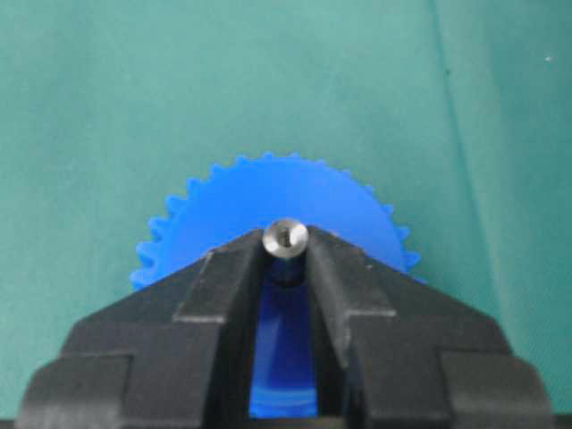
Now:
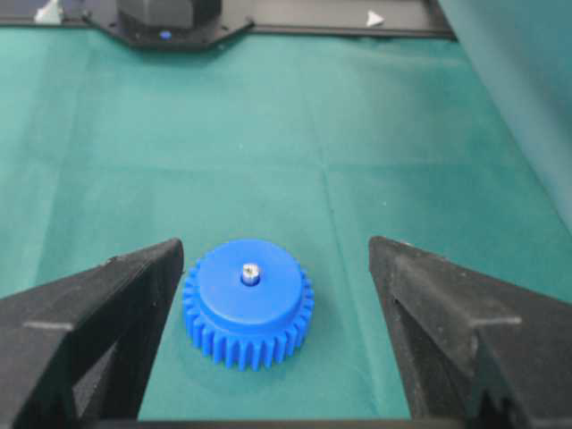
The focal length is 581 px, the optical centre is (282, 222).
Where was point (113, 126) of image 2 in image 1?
out of view
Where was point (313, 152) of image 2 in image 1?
out of view
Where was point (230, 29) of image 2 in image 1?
out of view
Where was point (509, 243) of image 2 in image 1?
out of view
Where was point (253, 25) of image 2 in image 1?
out of view
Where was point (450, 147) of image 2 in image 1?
out of view
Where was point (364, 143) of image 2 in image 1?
out of view
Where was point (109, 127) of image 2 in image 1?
out of view
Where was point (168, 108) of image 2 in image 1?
out of view
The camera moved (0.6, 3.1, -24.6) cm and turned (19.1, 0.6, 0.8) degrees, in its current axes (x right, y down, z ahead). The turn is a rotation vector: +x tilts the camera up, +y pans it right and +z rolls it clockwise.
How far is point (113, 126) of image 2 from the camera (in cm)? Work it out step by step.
Same point in image 1: out of view, so can't triangulate
Depth by eye ~ 53.8 cm
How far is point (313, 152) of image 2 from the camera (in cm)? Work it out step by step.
Same point in image 1: out of view, so can't triangulate
Depth by eye ~ 53.3 cm
